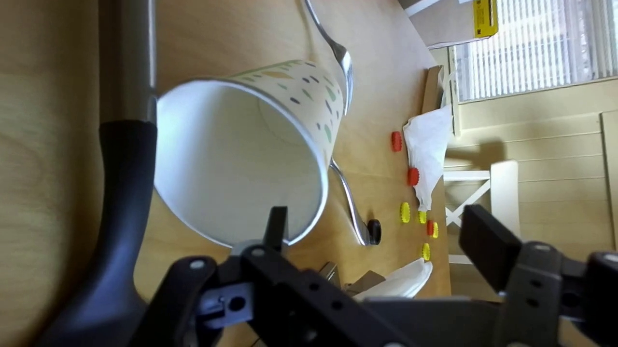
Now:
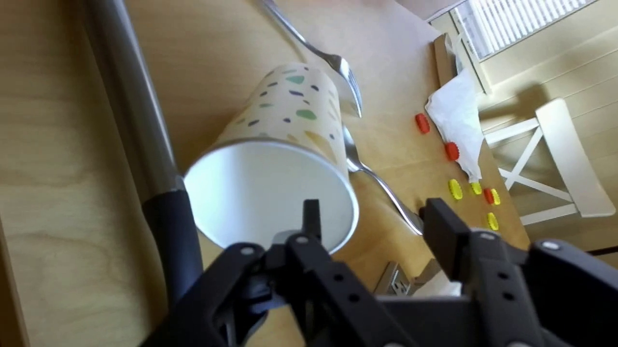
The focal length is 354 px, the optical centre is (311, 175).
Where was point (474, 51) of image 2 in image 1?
[457, 92]
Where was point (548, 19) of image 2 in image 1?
[528, 87]
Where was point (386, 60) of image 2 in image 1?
[384, 69]
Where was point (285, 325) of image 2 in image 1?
hidden
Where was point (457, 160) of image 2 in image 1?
[415, 186]
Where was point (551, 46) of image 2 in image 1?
[522, 112]
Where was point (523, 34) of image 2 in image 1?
[503, 93]
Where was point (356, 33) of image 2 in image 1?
[365, 32]
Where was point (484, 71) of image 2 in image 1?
[459, 113]
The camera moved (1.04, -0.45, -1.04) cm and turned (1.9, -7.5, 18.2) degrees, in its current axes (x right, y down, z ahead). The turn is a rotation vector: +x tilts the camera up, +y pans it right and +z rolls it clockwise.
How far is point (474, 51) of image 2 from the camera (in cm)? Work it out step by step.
In image 1: (457, 92)
Lens distortion: small
With the camera's turn undone = (457, 92) rotated by (-1.9, 7.5, -18.2) degrees = (478, 49)
Parallax in x = 478 - 474 = 4 px, too small to triangulate
Depth: about 150.2 cm
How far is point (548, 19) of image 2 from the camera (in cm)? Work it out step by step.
In image 1: (528, 87)
Lens distortion: small
With the camera's turn undone = (528, 87) rotated by (-1.9, 7.5, -18.2) degrees = (553, 16)
Parallax in x = 553 - 548 = 5 px, too small to triangulate
Depth: about 134.6 cm
